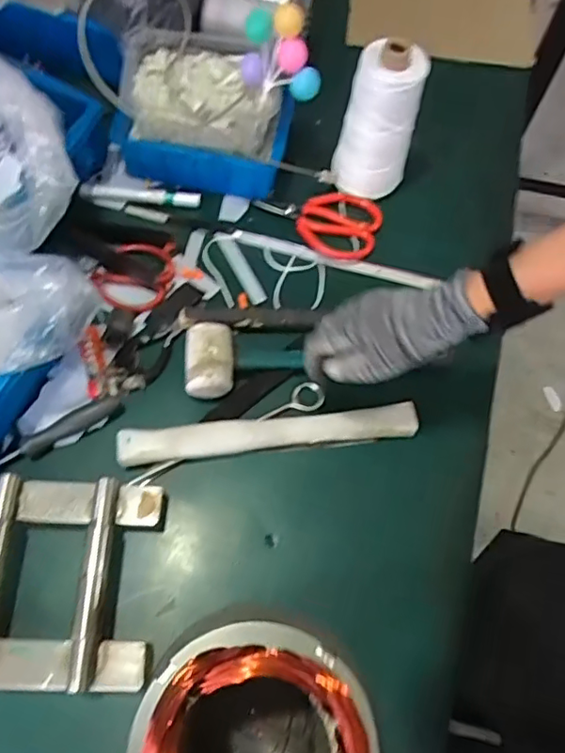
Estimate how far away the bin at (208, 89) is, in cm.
67.0
